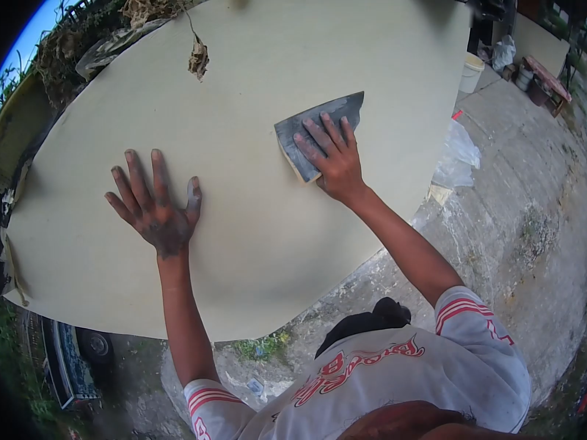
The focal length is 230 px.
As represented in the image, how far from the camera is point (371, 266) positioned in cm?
130.8

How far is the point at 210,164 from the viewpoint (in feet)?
0.95

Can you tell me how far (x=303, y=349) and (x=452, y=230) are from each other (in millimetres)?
1307

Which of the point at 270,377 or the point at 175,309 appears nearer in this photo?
the point at 175,309

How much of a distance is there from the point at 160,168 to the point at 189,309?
0.777 ft

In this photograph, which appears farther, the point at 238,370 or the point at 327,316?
the point at 238,370

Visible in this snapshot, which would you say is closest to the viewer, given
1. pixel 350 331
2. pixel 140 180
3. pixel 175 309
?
pixel 140 180

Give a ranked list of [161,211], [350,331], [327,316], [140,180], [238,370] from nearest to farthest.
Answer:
[140,180] < [161,211] < [350,331] < [327,316] < [238,370]

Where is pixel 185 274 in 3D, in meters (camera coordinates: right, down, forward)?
(-0.179, 0.088, 0.337)

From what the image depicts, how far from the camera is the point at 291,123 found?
314 millimetres

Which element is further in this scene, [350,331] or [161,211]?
[350,331]

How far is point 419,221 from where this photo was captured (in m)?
1.21

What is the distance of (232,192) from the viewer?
0.35m

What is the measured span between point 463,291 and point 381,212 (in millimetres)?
204

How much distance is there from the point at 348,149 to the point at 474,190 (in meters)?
1.44

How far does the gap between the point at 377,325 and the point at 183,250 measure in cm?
50.2

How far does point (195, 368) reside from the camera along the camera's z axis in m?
0.31

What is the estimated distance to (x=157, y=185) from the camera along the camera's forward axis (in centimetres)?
24.6

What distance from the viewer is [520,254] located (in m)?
1.04

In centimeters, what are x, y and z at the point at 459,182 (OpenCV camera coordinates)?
(101.5, -24.1, 110.9)

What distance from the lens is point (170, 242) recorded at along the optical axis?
0.983ft

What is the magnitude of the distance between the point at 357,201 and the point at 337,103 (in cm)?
17.3

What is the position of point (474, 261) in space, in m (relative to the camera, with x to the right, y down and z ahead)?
(1.172, 0.269, 1.105)
